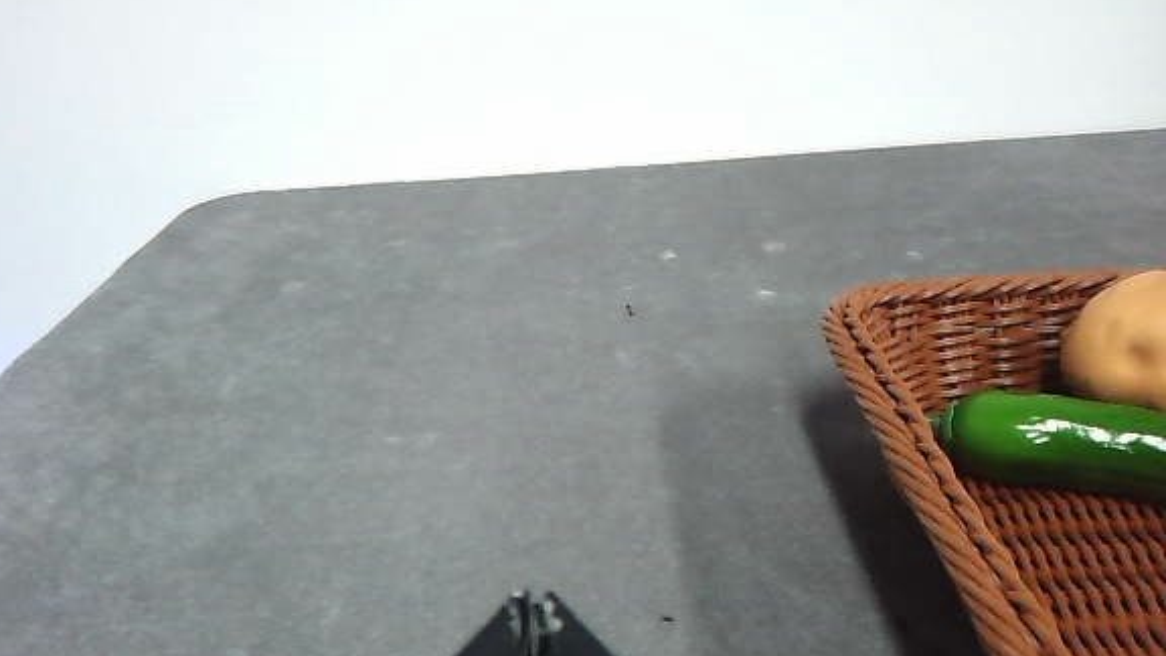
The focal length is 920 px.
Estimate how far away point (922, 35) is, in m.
0.68
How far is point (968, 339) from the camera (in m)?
0.36
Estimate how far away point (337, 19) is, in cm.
67.7
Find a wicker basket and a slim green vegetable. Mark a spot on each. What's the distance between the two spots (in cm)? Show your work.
Wicker basket: at (1059, 569), depth ~ 29.3 cm
Slim green vegetable: at (1015, 438), depth ~ 31.6 cm
Offset across the image ~ 4.2 cm
Depth offset = 31.6 - 29.3 = 2.3 cm
Straight-line distance = sqrt(offset across the image**2 + depth offset**2) = sqrt(4.2**2 + 2.3**2) = 4.8 cm
